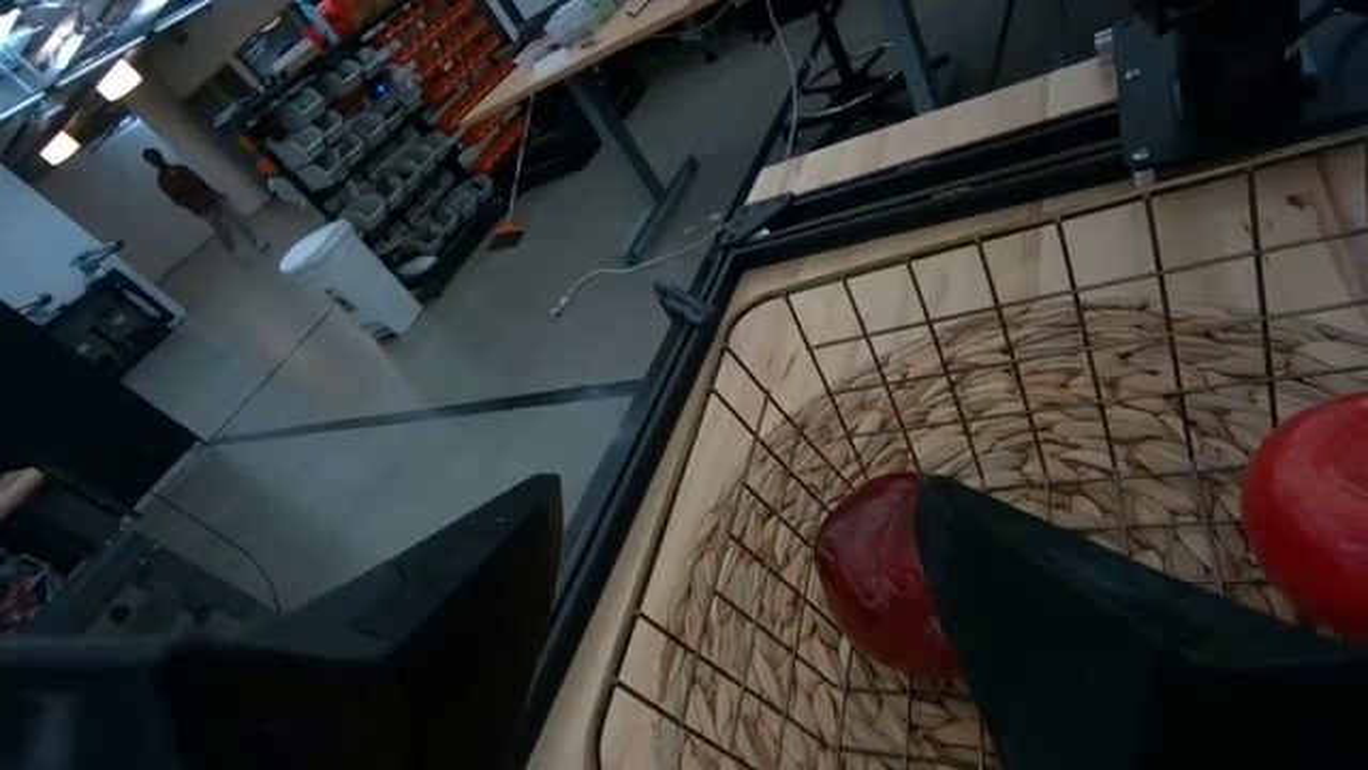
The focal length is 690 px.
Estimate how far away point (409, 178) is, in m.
3.655
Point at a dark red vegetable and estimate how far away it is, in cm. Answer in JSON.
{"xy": [866, 557], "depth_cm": 26.6}
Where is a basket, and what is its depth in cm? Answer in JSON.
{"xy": [1056, 362], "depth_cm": 37.1}
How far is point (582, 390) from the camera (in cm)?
234.9
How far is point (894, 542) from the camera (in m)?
0.264
